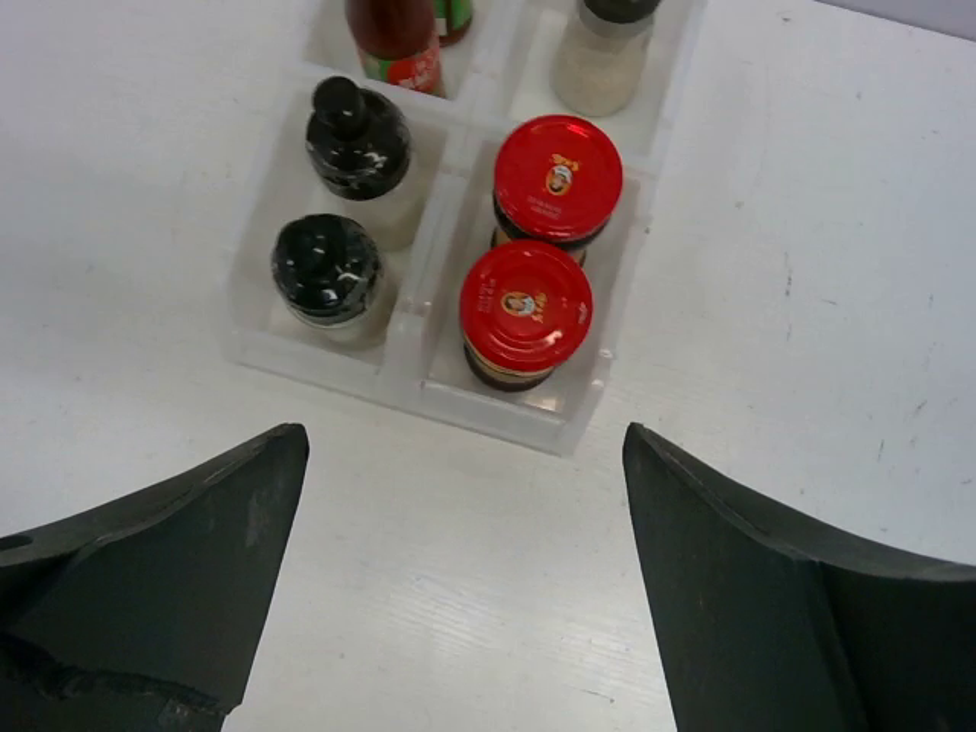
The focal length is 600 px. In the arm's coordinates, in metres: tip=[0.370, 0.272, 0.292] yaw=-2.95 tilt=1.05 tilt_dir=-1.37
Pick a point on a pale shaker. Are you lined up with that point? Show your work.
Pale shaker: at (598, 63)
Where the gripper would land if lowered vertically: (486, 462)
Offset right in the image ≈ 0.074 m
Offset up in the image ≈ 0.259 m
Image right, in the arm's axes = (cos(yaw), sin(yaw)) = (cos(-2.95), sin(-2.95)) = (-0.982, -0.190)
Image up, in the arm's axes = (-sin(yaw), cos(yaw)) = (0.190, -0.982)
Move = offset right × image right + offset up × image up = 0.074 × (-0.982, -0.190) + 0.259 × (0.190, -0.982) = (-0.023, -0.268) m
Target = tip + move = (0.370, 0.272) + (-0.023, -0.268) = (0.347, 0.004) m
Length of the move = √((-0.023)² + (-0.268)²) = 0.269 m
Lined up (within 0.02 m)? 0.269 ≥ 0.02, so no
